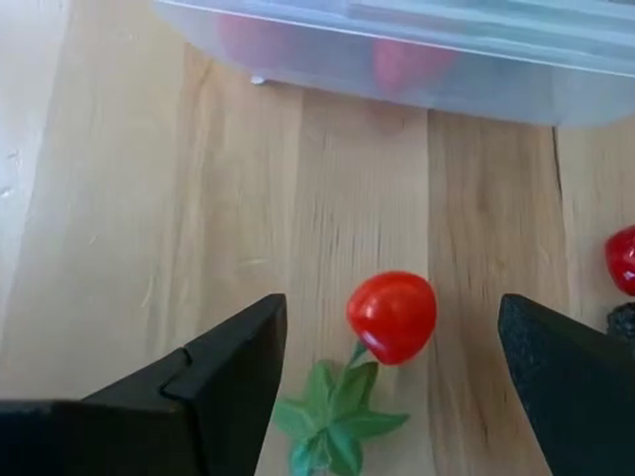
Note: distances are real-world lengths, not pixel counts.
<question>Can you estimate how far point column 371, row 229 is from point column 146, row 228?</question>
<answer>Approx. 76 millimetres.</answer>
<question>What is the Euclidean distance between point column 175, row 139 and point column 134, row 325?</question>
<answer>Approx. 65 millimetres.</answer>
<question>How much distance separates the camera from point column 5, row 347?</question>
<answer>Approx. 148 millimetres.</answer>
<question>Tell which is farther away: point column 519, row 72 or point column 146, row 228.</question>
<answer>Point column 146, row 228.</answer>
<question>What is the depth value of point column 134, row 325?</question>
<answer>Approx. 144 millimetres.</answer>
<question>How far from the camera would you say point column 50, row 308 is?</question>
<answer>Approx. 149 millimetres.</answer>
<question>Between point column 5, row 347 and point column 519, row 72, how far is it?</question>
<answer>Approx. 175 millimetres.</answer>
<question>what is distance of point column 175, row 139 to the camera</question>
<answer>Approx. 157 millimetres.</answer>
